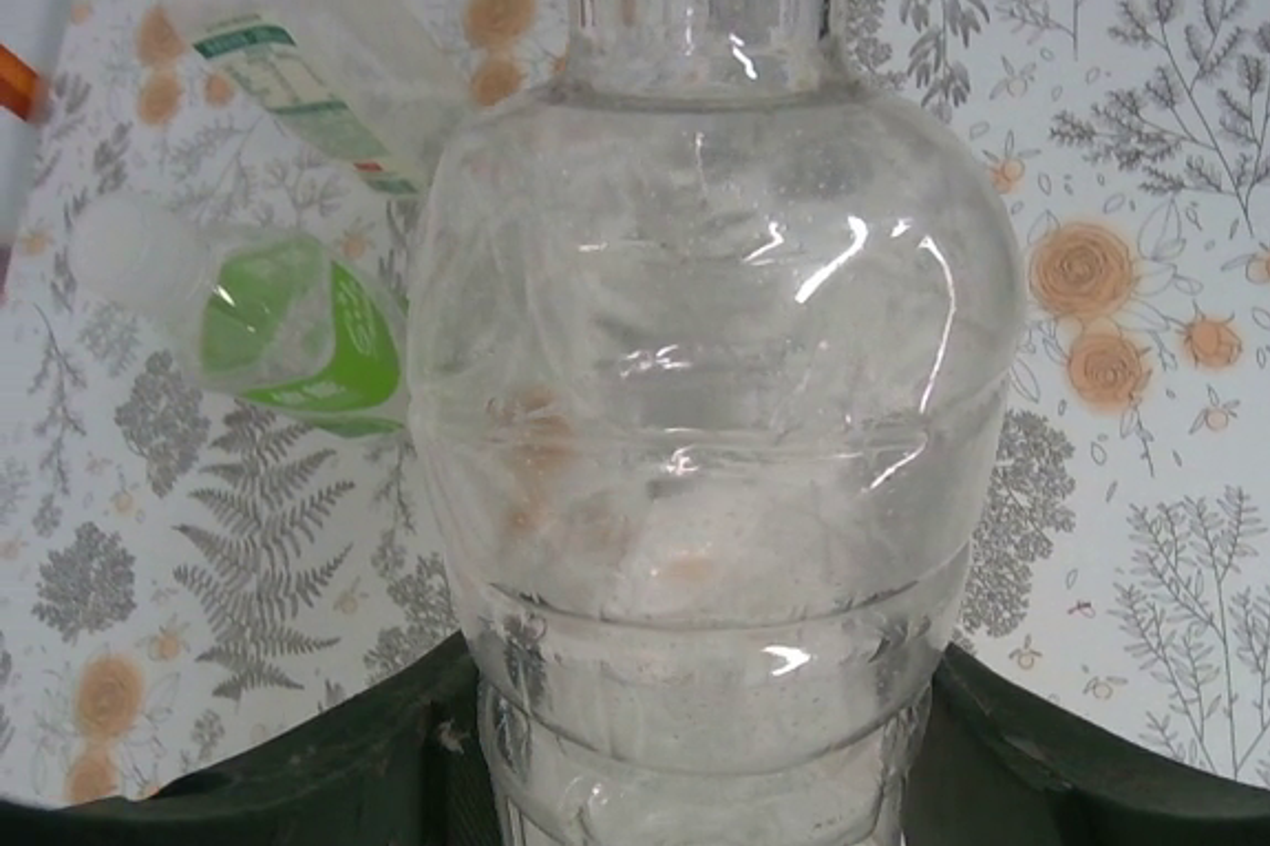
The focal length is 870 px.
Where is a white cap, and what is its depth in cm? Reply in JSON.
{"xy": [135, 257], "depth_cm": 25.5}
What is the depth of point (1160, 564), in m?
0.320
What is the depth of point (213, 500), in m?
0.422
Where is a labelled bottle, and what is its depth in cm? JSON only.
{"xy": [272, 323], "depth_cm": 29.1}
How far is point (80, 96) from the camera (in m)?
0.482
